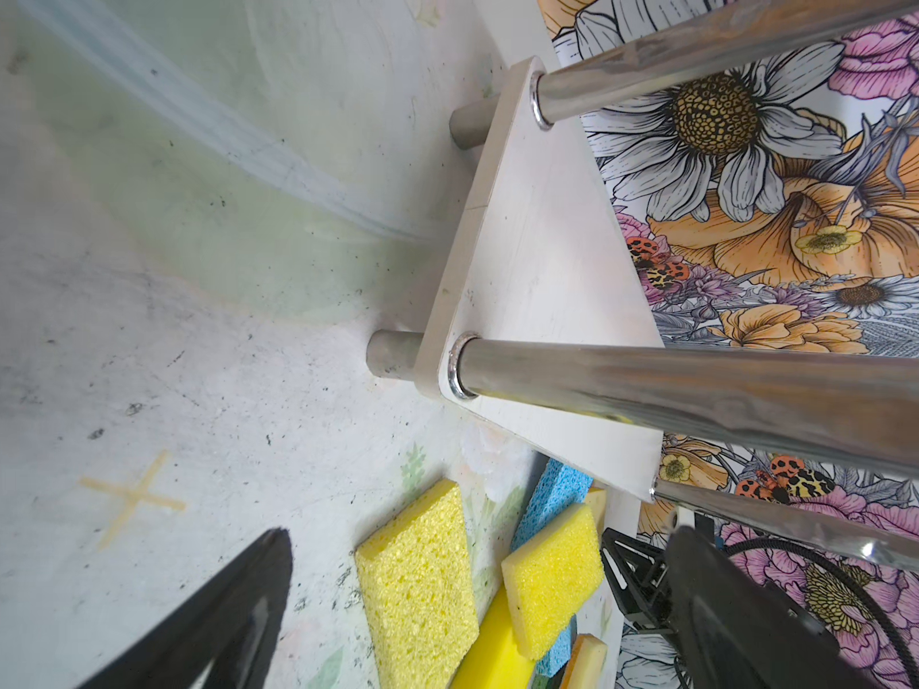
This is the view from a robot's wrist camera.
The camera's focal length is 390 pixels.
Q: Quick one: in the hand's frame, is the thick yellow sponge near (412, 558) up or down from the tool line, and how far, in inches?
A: It's 5.0 in down.
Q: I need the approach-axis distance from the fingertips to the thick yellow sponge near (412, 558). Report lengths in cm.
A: Something like 8.7 cm.
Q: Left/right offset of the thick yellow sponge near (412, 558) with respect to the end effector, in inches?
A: About 1.7 in to the left.
